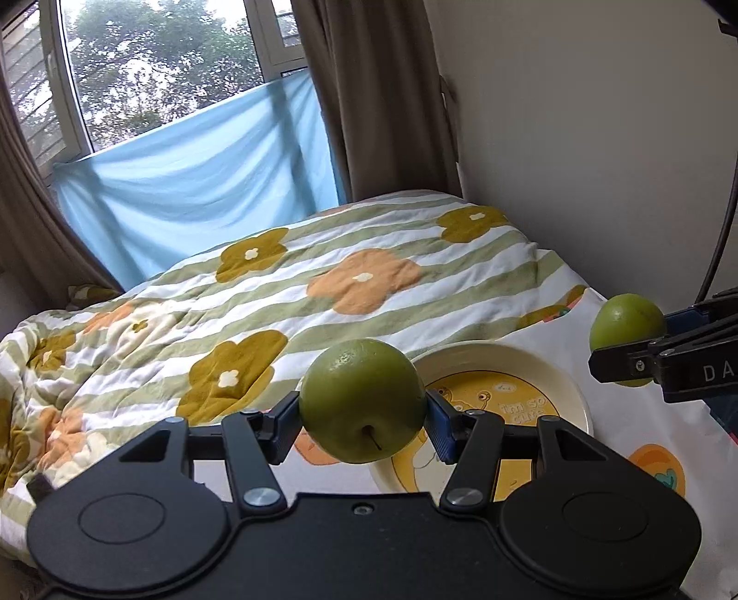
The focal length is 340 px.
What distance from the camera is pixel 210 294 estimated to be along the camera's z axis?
40.15 inches

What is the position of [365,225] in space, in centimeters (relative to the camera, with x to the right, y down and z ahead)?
(0.8, -31.5, 111.4)

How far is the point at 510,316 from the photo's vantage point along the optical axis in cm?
66.3

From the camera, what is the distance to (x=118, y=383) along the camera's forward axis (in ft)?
2.555

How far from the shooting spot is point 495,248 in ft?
2.760

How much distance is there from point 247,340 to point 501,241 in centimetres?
69.6

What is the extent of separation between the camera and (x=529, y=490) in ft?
0.195

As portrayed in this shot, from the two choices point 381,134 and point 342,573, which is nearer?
point 342,573

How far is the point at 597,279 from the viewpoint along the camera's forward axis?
0.845 metres

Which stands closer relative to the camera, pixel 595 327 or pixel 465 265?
pixel 595 327

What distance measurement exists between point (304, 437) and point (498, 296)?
55.1cm

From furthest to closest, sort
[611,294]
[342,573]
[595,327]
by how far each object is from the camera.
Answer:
[611,294]
[595,327]
[342,573]

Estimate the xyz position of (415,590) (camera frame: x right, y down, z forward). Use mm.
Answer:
(8, 40, 39)

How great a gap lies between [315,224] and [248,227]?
1.603 feet

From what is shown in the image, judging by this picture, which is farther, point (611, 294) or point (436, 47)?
point (436, 47)

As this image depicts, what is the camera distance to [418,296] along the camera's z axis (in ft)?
2.614

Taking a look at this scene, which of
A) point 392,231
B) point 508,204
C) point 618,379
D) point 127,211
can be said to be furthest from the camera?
point 127,211

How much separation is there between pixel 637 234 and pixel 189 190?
5.431 ft

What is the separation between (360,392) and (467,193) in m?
1.485

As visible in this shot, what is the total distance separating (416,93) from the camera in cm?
119.5

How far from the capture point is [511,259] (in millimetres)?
783

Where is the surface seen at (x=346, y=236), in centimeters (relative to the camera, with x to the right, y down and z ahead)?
(-5.3, -26.7, 108.2)

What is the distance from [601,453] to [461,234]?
960 mm
